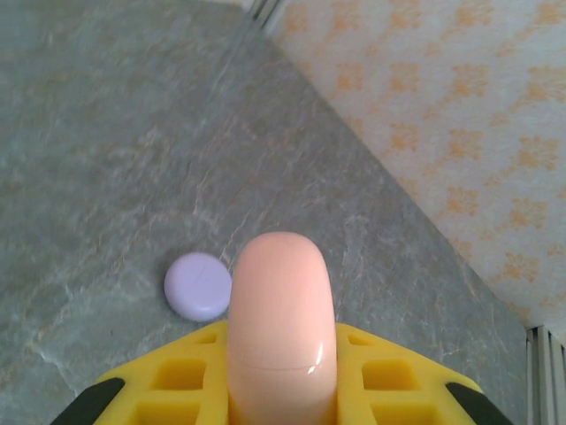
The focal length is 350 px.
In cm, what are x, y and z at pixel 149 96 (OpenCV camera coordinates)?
(-12.7, -11.4, 34.1)

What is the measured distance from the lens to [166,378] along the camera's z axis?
0.066 meters

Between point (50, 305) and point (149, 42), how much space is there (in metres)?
0.311

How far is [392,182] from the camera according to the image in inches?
21.36

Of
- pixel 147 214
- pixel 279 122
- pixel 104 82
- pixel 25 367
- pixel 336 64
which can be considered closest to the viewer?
pixel 25 367

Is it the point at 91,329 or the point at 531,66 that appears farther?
the point at 531,66

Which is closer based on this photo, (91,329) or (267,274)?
(267,274)

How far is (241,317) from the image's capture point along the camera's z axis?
0.061 meters

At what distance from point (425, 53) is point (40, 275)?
559 millimetres

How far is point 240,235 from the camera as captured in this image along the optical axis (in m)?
0.311

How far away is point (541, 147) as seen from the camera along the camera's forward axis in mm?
489

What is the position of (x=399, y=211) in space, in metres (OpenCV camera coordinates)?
(0.176, -0.003, 0.506)

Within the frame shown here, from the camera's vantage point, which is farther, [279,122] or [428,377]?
[279,122]

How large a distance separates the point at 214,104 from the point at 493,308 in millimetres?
481

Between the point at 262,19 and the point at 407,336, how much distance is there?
22.33 inches

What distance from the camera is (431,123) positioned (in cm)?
55.5

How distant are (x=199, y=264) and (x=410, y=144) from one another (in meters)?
0.464

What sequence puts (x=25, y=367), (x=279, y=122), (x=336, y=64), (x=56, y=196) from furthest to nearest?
1. (x=336, y=64)
2. (x=279, y=122)
3. (x=56, y=196)
4. (x=25, y=367)

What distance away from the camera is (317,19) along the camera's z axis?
592 mm

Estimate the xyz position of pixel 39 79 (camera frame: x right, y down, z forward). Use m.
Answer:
(-0.194, -0.109, 0.280)

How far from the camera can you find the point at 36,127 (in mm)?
255

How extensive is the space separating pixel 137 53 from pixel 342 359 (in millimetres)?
394

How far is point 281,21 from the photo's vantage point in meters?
0.627
